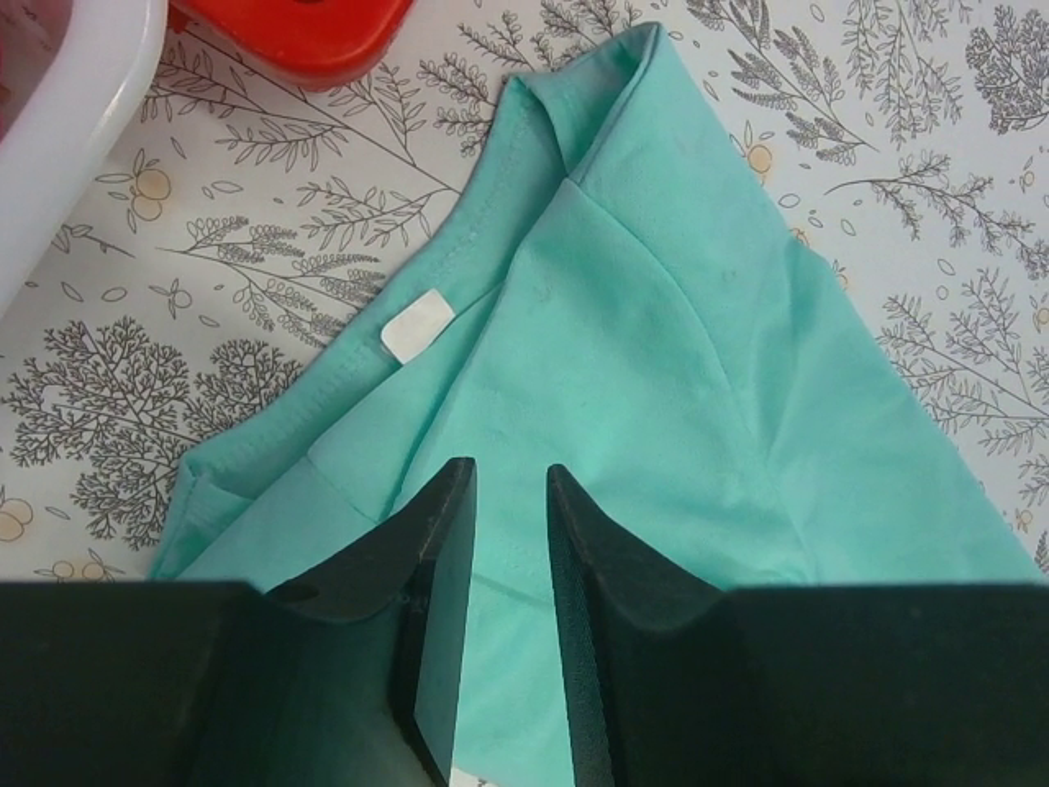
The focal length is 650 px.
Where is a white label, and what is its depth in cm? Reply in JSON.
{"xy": [423, 320], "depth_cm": 22.2}
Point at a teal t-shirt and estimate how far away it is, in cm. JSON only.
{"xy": [646, 336], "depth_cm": 25.0}
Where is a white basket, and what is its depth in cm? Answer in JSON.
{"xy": [77, 66], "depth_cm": 10.6}
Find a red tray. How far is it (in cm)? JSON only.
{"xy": [318, 45], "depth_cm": 13.7}
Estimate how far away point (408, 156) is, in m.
0.221
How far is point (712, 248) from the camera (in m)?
0.249
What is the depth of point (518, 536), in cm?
23.6
